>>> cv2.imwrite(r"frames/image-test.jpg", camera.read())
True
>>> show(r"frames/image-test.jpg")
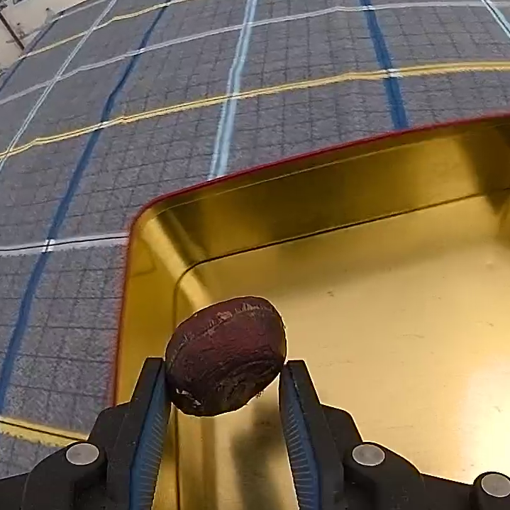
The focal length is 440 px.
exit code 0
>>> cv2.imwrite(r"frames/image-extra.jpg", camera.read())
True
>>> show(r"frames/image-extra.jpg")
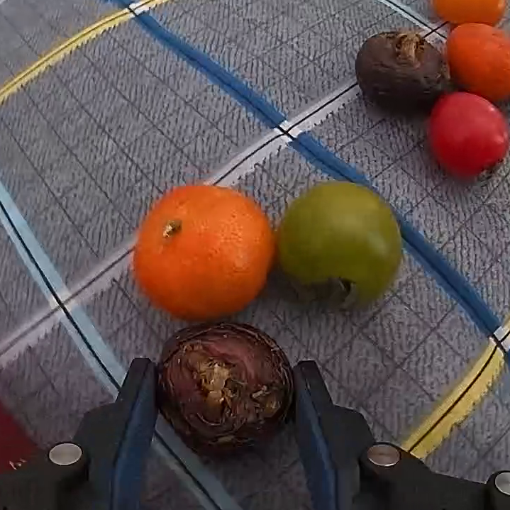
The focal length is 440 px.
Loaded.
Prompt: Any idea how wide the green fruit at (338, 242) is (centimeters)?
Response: It measures about 3.6 cm.

